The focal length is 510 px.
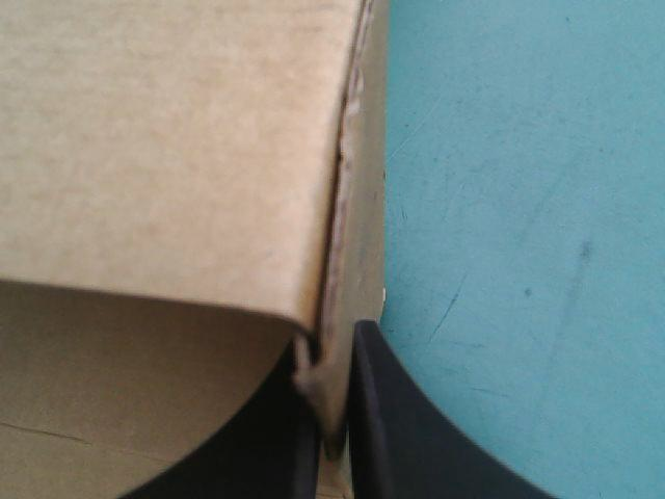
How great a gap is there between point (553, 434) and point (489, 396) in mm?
32

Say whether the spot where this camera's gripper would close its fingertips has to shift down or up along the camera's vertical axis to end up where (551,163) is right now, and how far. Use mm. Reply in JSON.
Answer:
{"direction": "up", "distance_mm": 66}

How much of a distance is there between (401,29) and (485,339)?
0.196 metres

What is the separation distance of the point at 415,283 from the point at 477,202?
57mm

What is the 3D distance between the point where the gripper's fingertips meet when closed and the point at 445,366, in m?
0.153

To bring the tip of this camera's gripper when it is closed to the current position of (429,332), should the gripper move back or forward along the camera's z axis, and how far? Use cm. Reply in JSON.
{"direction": "forward", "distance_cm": 14.4}

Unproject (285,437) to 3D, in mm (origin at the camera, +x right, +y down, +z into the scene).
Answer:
(-7, 30, 74)

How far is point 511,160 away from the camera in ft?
0.944

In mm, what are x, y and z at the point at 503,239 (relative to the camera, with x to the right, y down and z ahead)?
(92, 8, 275)

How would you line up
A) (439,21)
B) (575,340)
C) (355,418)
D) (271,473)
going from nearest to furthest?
(271,473) < (355,418) < (575,340) < (439,21)

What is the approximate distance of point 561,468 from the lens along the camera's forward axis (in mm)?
238

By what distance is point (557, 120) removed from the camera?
0.291 meters

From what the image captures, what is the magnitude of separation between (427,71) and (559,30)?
0.264ft

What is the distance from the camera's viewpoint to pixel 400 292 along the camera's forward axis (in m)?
0.275

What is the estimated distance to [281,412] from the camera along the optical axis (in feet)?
0.266

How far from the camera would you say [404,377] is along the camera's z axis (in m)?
0.094

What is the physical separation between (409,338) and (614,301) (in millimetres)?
102

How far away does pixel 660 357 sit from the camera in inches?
9.69

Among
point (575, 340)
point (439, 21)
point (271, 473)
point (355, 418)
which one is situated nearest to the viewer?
point (271, 473)

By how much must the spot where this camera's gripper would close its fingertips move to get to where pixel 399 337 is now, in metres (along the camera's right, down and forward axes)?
(0.034, 0.026, 0.145)

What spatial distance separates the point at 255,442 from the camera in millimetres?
72

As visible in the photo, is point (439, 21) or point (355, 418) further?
point (439, 21)

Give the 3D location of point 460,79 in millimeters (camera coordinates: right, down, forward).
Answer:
(77, -87, 309)

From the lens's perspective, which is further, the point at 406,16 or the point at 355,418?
the point at 406,16

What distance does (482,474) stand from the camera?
2.55 inches

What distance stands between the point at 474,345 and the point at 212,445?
8.31 inches
